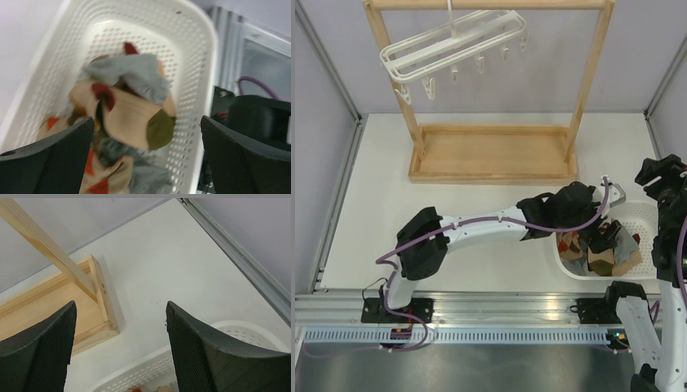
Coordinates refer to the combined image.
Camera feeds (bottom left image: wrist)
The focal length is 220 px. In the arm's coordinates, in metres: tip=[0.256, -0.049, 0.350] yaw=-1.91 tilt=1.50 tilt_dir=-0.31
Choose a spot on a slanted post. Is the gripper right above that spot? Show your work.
Slanted post: at (16, 215)
Going straight down, the gripper lands at: (193, 383)
Offset right in the image ≈ -0.189 m
Offset up in the image ≈ 0.207 m
Image right, in the arm's axes = (cos(yaw), sin(yaw)) = (cos(-1.91), sin(-1.91)) = (-0.333, -0.943)
Image up, in the arm's axes = (-sin(yaw), cos(yaw)) = (0.943, -0.333)
Move = offset right · image right + offset up · image up = -0.189 · (-0.333, -0.943) + 0.207 · (0.943, -0.333) = (0.258, 0.109) m
Target = tip + move = (0.256, -0.049) + (0.258, 0.109) = (0.514, 0.060) m
Length of the move = √(0.258² + 0.109²) = 0.280 m
Lined up (within 0.02 m)? 0.280 ≥ 0.02, so no
